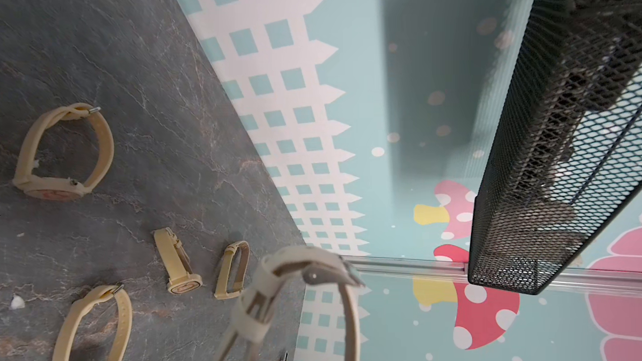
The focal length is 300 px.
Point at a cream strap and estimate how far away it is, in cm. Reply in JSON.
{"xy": [102, 294], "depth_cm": 23.5}
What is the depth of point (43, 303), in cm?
21.1
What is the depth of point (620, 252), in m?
0.59
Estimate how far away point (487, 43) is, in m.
0.34
